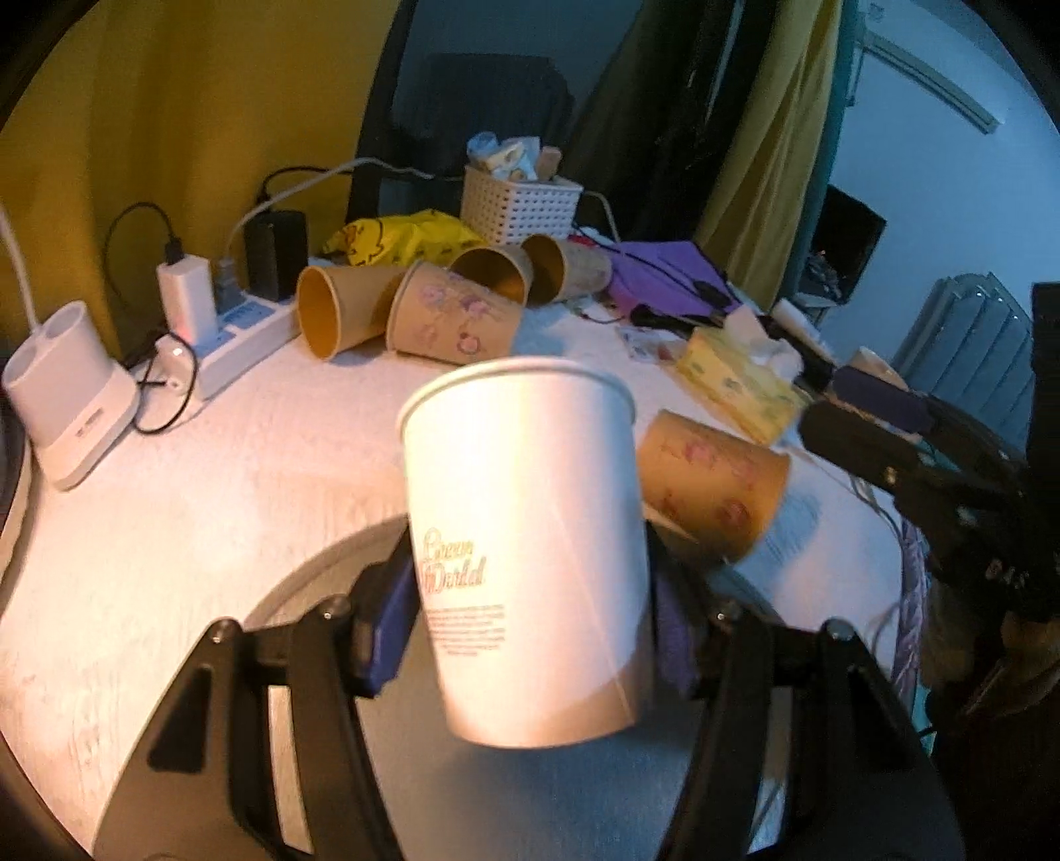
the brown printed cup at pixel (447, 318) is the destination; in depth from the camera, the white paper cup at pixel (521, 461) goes farther
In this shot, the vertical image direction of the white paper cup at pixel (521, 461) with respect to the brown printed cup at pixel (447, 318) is down.
